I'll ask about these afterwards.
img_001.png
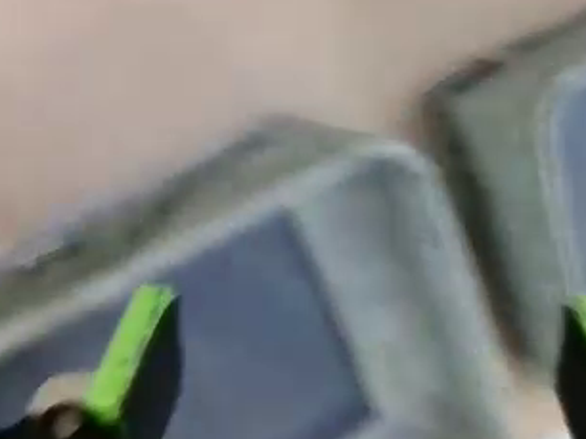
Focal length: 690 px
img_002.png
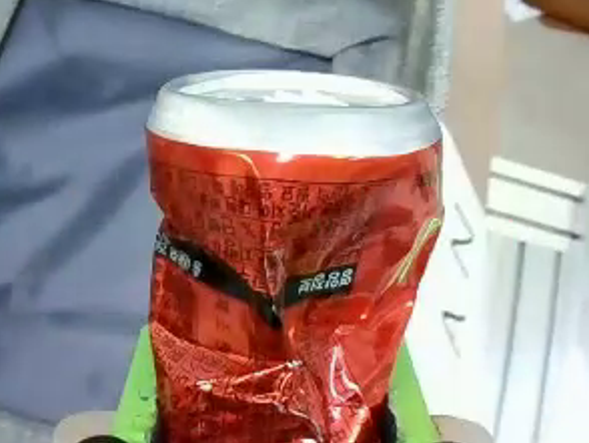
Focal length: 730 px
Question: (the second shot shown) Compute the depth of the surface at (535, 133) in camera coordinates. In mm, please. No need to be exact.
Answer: roughly 1457 mm

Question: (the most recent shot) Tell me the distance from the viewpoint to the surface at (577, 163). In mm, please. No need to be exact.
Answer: roughly 1448 mm

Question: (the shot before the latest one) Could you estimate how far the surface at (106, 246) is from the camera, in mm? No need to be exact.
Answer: roughly 330 mm

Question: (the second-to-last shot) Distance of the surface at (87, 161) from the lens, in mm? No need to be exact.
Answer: roughly 354 mm

